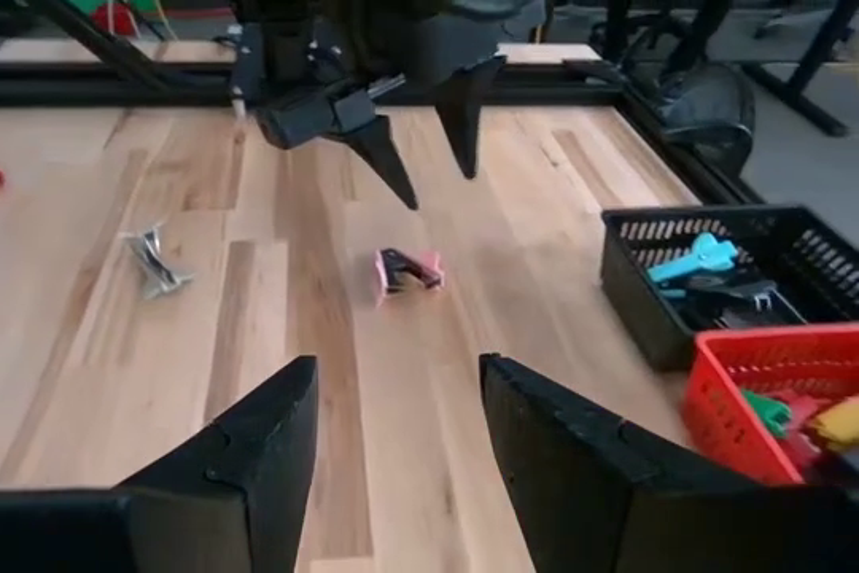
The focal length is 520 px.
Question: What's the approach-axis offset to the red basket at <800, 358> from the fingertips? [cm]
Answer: Roughly 15.4 centimetres

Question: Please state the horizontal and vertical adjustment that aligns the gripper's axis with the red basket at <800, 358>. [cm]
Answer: 23.2 centimetres right; 8.0 centimetres down

